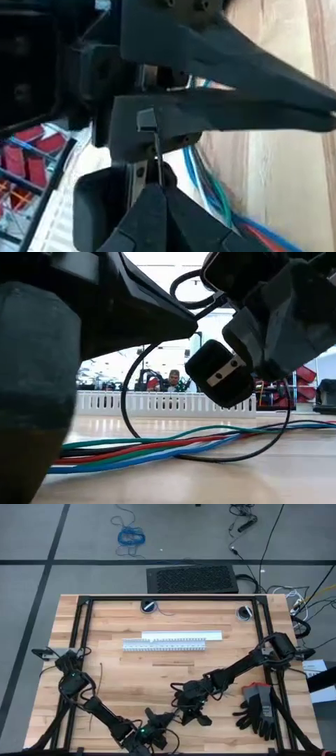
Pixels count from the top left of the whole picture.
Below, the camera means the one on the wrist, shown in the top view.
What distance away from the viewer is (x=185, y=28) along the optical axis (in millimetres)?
133

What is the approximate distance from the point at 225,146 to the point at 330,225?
111mm

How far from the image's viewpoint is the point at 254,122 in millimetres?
130

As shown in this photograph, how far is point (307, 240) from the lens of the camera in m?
0.160

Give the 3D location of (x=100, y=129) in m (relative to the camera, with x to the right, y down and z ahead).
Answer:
(-0.032, 0.002, 0.161)

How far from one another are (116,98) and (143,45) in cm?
2.4

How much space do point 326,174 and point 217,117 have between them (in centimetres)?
7.1

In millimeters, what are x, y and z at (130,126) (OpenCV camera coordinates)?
(-16, 0, 147)

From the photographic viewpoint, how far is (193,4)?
150 millimetres

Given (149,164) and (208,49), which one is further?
(149,164)

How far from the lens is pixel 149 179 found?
0.174 m

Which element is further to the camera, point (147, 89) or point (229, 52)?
point (147, 89)

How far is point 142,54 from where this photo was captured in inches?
5.43

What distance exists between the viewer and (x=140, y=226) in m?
0.074

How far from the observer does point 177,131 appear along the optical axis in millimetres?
144

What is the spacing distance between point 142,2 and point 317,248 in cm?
12.4

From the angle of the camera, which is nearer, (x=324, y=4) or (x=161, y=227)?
(x=161, y=227)
